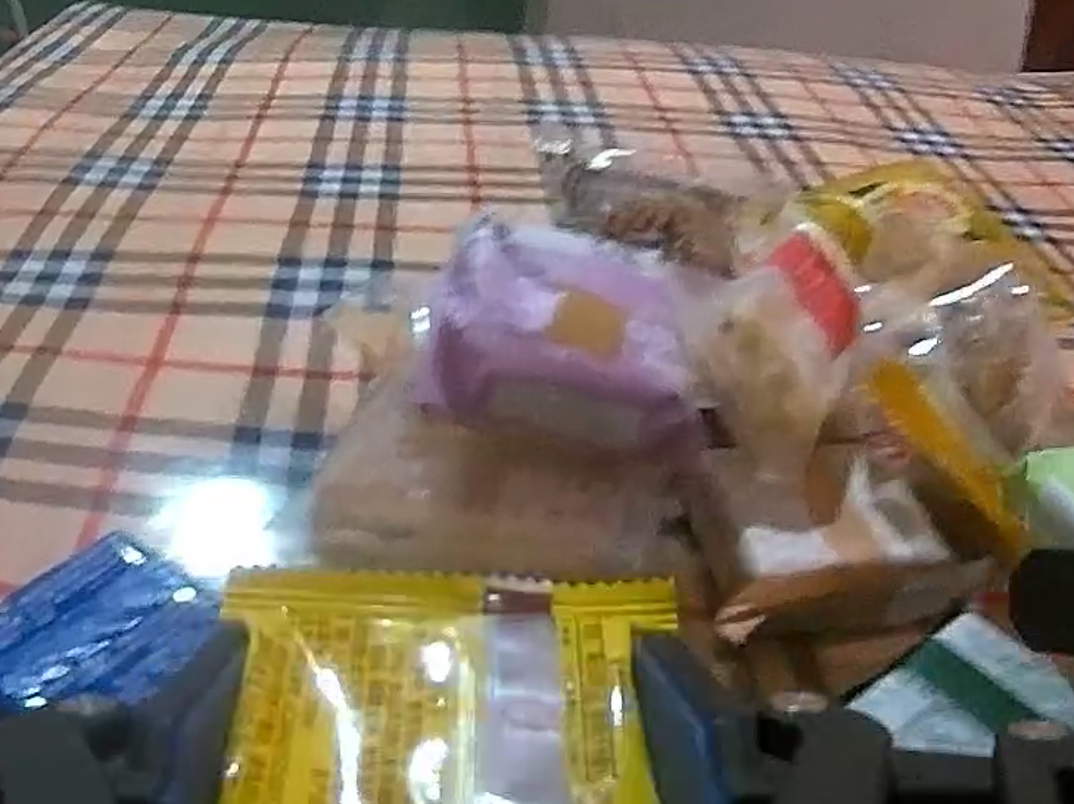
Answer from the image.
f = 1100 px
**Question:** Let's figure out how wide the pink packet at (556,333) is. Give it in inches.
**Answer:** 2.1 in.

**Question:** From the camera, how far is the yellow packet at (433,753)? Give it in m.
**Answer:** 0.124 m.

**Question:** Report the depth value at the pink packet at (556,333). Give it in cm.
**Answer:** 21.1 cm.

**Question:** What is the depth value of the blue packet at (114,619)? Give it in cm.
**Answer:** 19.0 cm.

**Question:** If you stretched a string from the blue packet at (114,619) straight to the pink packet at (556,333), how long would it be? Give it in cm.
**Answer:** 9.9 cm.

